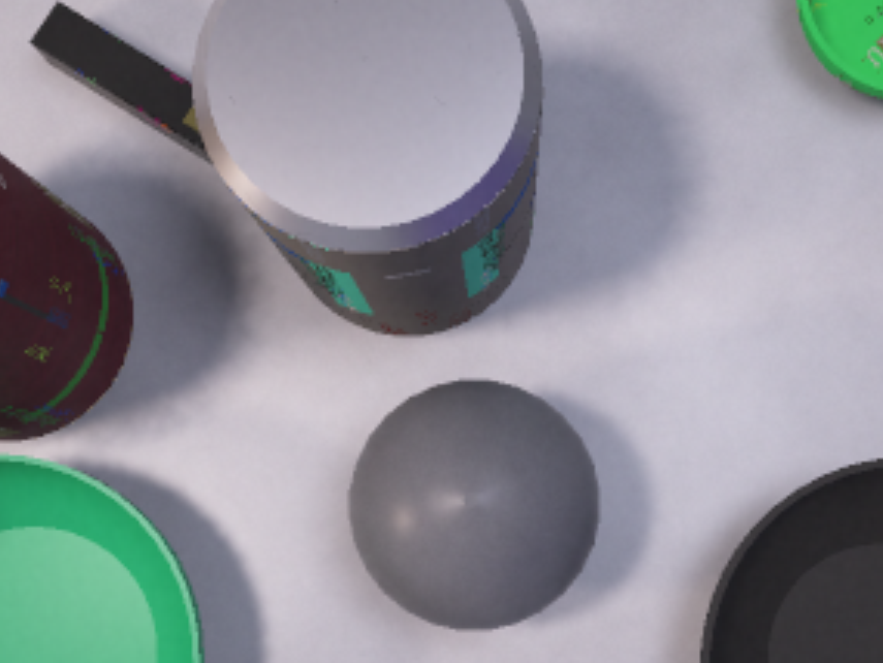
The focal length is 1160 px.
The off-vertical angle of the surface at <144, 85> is 89 degrees.
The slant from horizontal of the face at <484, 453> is 21 degrees.
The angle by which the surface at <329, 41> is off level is 0 degrees.
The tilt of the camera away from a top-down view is 11 degrees.
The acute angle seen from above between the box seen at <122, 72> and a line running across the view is 32 degrees.
